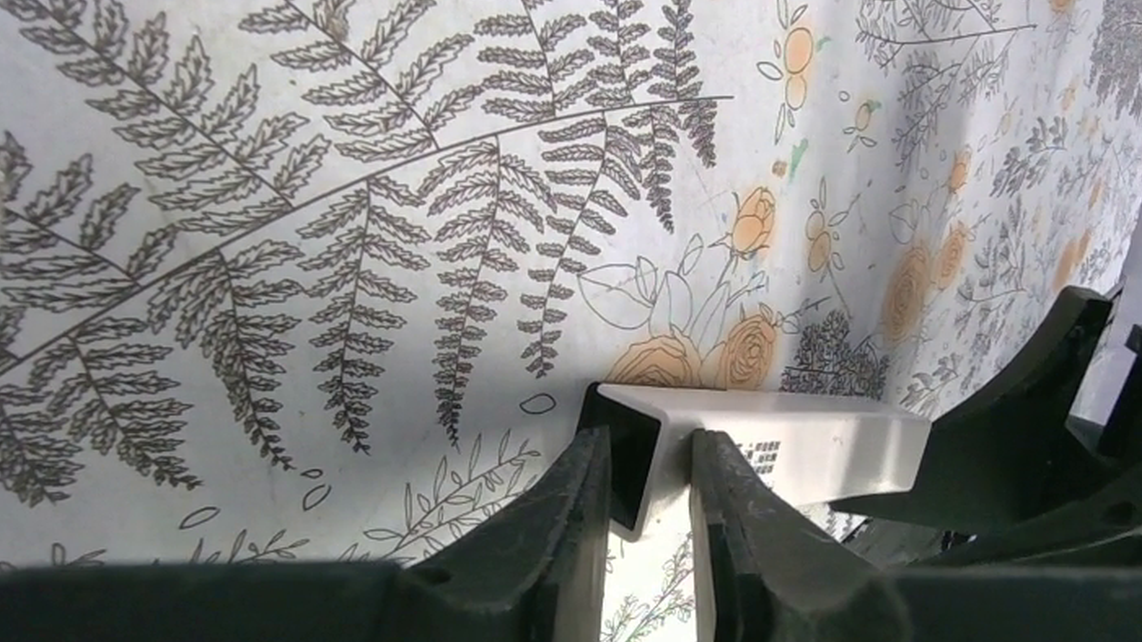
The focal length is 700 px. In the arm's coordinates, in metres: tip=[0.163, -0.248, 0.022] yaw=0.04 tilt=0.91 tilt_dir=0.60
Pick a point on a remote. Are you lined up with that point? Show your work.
Remote: pixel (797, 444)
Going straight down, the gripper lands at: (657, 445)
Error right in the image ≈ 0.047 m
Error up in the image ≈ -0.019 m
Image right, in the arm's axes = (cos(yaw), sin(yaw)) = (cos(0.04), sin(0.04)) = (0.999, 0.040)
Image up, in the arm's axes = (-sin(yaw), cos(yaw)) = (-0.040, 0.999)
Move = error right × image right + error up × image up = 0.047 × (0.999, 0.040) + (-0.019) × (-0.040, 0.999) = (0.048, -0.017) m
New position = tip + move = (0.163, -0.248) + (0.048, -0.017) = (0.211, -0.265) m
Length of the move = √(0.048² + (-0.017)²) = 0.051 m
Lined up (within 0.02 m)? 0.051 ≥ 0.02, so no
